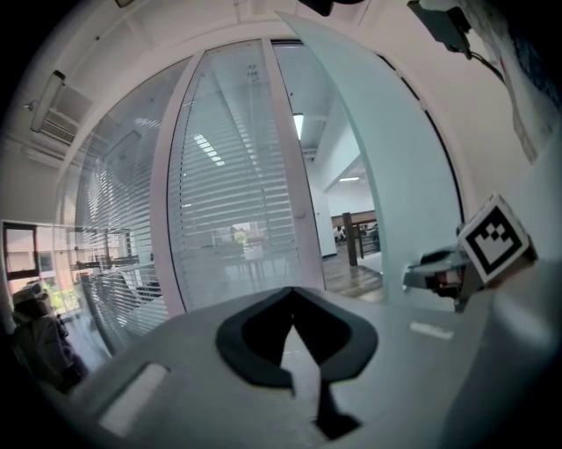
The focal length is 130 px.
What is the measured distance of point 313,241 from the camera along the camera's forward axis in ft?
1.034

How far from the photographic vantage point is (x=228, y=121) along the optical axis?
1.122 feet

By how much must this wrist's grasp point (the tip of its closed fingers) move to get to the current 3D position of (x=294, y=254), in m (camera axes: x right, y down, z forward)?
(0.018, 0.029, 0.211)

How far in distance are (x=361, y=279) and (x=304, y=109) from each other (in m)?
3.553

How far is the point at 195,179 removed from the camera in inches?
12.84

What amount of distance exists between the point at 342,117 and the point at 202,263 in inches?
118.80

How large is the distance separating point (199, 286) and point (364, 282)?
2085 millimetres

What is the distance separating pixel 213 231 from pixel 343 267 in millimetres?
2768

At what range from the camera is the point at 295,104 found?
2.270 metres

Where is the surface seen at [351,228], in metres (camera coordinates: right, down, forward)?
(1.466, 0.149, 2.690)

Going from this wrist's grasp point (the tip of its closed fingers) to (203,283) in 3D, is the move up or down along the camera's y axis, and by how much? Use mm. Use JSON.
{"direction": "down", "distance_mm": 116}

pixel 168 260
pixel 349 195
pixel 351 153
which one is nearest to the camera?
pixel 168 260

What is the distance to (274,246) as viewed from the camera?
32.1 cm

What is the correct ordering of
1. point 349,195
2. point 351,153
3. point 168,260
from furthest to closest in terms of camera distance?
point 349,195 → point 351,153 → point 168,260

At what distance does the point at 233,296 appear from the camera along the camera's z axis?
0.309 m

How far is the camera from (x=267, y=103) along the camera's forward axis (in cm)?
34.8

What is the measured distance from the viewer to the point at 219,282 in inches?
12.22

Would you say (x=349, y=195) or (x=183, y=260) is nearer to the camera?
(x=183, y=260)

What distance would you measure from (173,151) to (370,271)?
108.15 inches

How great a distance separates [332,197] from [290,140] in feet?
12.133

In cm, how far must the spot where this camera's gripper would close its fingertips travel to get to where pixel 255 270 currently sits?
23.2

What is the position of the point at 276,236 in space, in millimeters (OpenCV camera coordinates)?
(-20, 36, 323)

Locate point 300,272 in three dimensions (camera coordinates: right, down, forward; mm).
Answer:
(41, 127, 315)

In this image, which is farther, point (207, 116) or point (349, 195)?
point (349, 195)

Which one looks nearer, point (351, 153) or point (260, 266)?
point (260, 266)

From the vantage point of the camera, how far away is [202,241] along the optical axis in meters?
0.316

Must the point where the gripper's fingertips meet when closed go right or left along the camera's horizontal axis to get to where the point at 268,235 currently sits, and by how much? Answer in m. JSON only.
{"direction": "left", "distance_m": 0.047}
